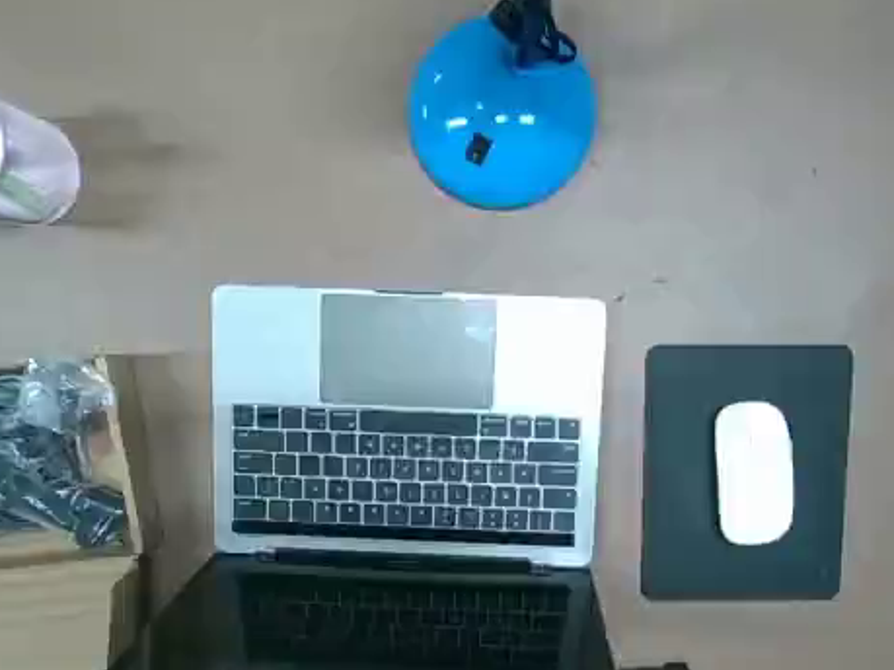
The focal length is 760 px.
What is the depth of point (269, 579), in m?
0.573
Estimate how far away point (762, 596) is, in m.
0.616
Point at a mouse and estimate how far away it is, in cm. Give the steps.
Pixel: (750, 427)
Opposite edges: (751, 401), (757, 543)
Size in the image = sqrt((757 - 751)^2 + (543 - 401)^2) = 142 px
Physical size ≈ 11.2 cm
Distance = focal length * physical size / size in the image = 760 * 11.2 / 142 = 59.9 cm
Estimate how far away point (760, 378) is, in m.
0.593
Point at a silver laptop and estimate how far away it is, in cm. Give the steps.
Pixel: (415, 425)
Opposite edges: (215, 417), (599, 433)
Size in the image = sqrt((599 - 215)^2 + (433 - 417)^2) = 384 px
Physical size ≈ 30.2 cm
Distance = focal length * physical size / size in the image = 760 * 30.2 / 384 = 59.8 cm
